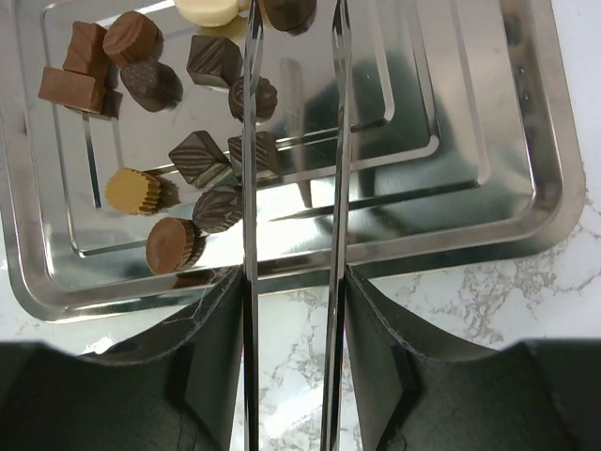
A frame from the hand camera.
<question>Figure out the distance from the fingertips to the tray @ (464, 155).
a) 12.4 centimetres b) 6.1 centimetres</question>
<answer>a</answer>
<question>In the direction the fingers point, how far is the chocolate @ (216, 58) ahead of the jaws?
a) 7.9 centimetres b) 13.3 centimetres c) 4.7 centimetres</question>
<answer>b</answer>
<question>what's the side-to-side gap from the fingers to the chocolate @ (216, 58)
a) right 4.5 centimetres b) left 4.5 centimetres</question>
<answer>b</answer>
